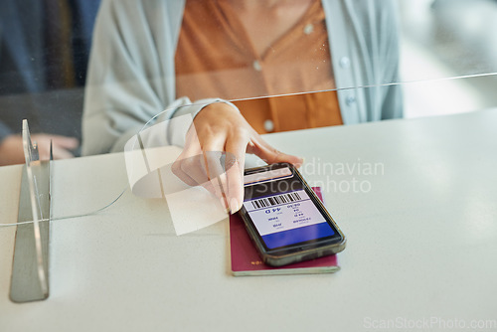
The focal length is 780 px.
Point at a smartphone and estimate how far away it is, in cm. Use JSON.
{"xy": [286, 217], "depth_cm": 67.2}
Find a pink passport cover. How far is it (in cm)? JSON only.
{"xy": [251, 254], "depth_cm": 65.7}
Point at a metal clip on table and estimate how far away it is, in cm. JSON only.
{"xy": [32, 228], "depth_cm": 70.6}
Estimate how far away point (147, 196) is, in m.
0.737
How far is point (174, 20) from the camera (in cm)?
79.2
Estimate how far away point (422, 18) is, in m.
0.779
